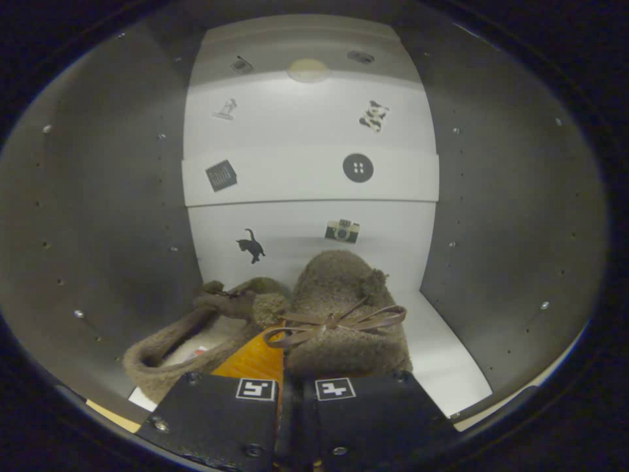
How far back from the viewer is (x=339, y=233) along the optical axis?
28.3 cm

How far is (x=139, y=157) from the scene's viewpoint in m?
0.153

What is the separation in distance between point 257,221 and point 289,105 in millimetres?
190

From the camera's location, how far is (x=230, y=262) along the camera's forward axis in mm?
290

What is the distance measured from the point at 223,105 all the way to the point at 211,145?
7.5cm

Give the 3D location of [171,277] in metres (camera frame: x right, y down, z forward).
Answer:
(-0.180, 0.061, 0.219)

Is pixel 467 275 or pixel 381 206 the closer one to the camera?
pixel 467 275

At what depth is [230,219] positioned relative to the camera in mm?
272

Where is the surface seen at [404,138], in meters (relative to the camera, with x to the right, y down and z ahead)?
(0.129, -0.154, 0.244)

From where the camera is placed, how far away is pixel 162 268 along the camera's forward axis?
0.203m

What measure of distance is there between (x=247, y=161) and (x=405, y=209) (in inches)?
8.81

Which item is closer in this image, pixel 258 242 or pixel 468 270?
pixel 468 270

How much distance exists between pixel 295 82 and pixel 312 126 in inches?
3.55

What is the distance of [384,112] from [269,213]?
0.231 metres

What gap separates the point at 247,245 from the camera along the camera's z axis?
28.3cm

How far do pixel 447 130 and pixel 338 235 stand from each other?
0.781 ft

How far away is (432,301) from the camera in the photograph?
270 mm

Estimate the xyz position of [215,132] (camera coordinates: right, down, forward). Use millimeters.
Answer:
(-130, -163, 231)

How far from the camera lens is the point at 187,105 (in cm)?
21.3

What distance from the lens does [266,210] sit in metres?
0.269
